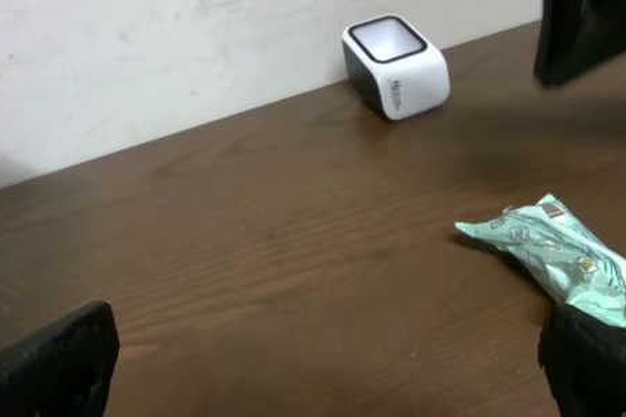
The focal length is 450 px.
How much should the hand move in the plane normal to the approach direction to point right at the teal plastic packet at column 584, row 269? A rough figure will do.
right 16 cm, then down 10 cm
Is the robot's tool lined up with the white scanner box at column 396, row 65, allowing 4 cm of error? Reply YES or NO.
NO
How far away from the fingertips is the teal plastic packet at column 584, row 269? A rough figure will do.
around 24 cm
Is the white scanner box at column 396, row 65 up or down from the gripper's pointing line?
down
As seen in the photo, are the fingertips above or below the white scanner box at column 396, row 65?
below
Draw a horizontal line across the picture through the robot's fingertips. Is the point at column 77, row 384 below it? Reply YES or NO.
YES
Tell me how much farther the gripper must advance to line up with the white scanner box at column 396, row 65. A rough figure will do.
around 41 cm
